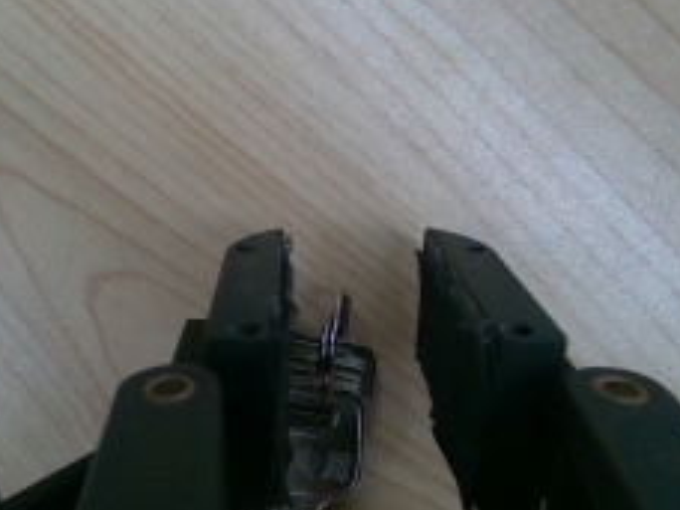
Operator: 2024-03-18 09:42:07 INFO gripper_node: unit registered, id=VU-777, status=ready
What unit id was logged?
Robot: VU-777
Operator: depth of the spot at (305, 302)
Reply in plain English.
Robot: Its depth is about 0.116 m.
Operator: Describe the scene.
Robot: Two dark gripper fingers reach in from the bottom of the view over a pale wood-grain surface. A small, shiny metal object with slots and a raised thin part lies between them, partly hidden by the left finger. The rest of the surface is clear.
Operator: How far back from the lens is the spot at (678, 213)? Reply in plain English.
Robot: About 0.118 m.
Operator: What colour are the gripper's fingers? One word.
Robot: Black
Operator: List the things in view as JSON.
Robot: ["left gripper finger", "right gripper finger", "shiny metal object", "wood-grain surface"]
Operator: Straight-line distance, the spot at (678, 213) to the spot @ (320, 445)? Reply in plain English.
Robot: Estimated: 0.076 m.
Operator: camera distance: the spot @ (320, 445) less than the spot at (10, 99)? (Y/N)
Robot: Y
